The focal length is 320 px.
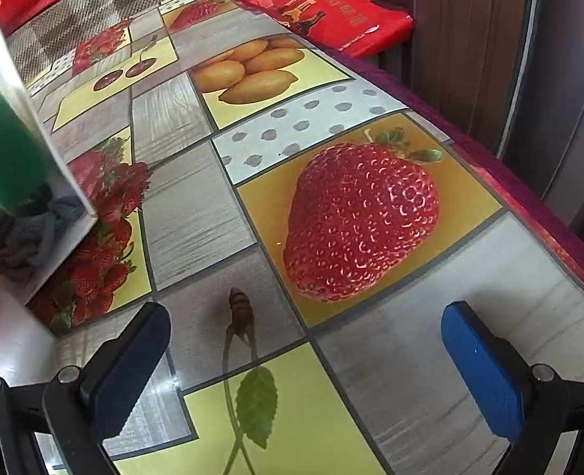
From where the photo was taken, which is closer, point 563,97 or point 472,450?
point 472,450

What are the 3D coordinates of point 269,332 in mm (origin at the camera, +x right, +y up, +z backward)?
(-9, -36, -119)

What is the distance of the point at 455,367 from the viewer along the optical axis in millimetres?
97

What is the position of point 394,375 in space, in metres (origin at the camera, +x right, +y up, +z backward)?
(0.035, -0.048, -0.102)

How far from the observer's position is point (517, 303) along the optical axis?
0.100 metres

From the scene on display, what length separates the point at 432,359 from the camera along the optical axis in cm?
10.1

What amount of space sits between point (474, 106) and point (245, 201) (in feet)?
0.881

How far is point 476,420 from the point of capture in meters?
0.085

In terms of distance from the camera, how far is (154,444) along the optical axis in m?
0.101

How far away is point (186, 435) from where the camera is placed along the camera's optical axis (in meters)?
0.103

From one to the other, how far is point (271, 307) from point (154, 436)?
0.073 m

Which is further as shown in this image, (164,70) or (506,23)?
(164,70)

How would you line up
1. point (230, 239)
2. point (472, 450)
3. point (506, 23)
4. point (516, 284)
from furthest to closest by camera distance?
point (506, 23), point (230, 239), point (516, 284), point (472, 450)

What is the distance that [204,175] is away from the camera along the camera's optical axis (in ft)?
0.559

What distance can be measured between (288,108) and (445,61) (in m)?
0.213

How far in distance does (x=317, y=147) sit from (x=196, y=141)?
7.8cm

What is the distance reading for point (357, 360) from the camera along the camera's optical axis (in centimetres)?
10.7

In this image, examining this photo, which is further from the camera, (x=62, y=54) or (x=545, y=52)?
(x=62, y=54)

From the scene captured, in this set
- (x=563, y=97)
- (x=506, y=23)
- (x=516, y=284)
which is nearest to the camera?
(x=516, y=284)

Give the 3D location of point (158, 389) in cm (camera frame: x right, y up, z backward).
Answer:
(-5.4, -6.2, -11.4)

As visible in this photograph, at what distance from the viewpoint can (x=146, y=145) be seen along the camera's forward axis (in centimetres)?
20.0

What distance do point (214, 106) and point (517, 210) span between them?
0.195 meters

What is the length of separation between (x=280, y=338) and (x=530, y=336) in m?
0.095
